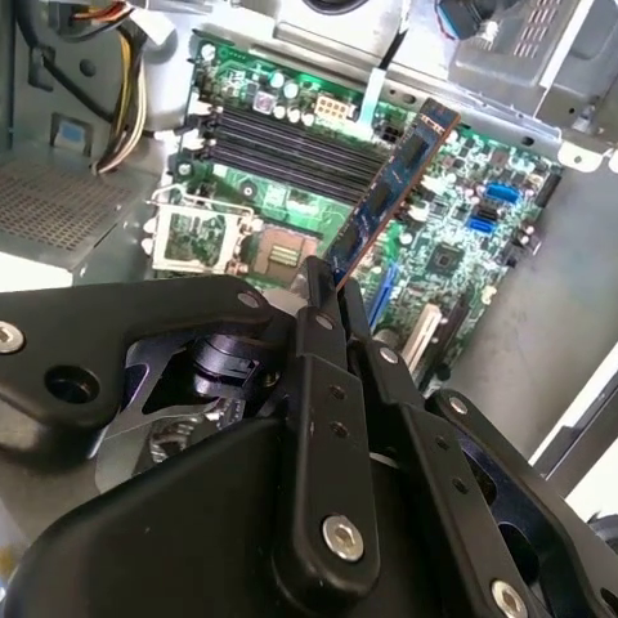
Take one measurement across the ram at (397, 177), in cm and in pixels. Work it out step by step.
Actual size: about 5.7 cm
Opposite edges: (335, 273), (444, 106)
Size in the image = sqrt((444 - 335)^2 + (273 - 106)^2) = 199 px
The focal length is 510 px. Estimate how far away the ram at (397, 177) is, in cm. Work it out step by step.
Distance = focal length * actual size / size in the image = 510 * 5.7 / 199 = 14.6 cm
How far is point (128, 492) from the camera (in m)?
0.06
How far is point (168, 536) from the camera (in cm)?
6.0
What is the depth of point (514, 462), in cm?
10.5
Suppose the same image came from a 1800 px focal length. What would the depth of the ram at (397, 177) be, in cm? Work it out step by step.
Distance = focal length * actual size / size in the image = 1800 * 5.7 / 199 = 51.6 cm
